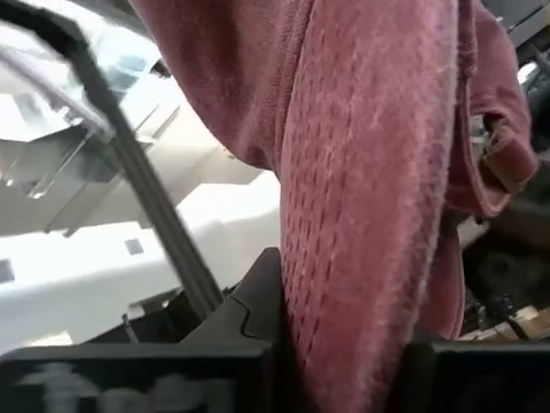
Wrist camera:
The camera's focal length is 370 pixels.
I wonder if the spot at (22, 272) is further away from the camera than the fabric located at (377, 195).
Answer:
yes
The spot at (61, 297): how much farther than the spot at (287, 279), in feet? Round it. Digits only.
Answer:
9
Depth estimate for the spot at (534, 40), please. Measure in feet. Round it. Digits only.
Answer:
13
The spot at (141, 332) — depth, in feet? Round it. Digits only.
Answer:
9
how far away is the spot at (202, 197) from the camera in this shot
Measure in feet. Round it. Digits only.
Answer:
12
Work out how far the spot at (141, 332) is from the fabric located at (377, 195). Measure in feet. Round it. Digits only.
Answer:
10
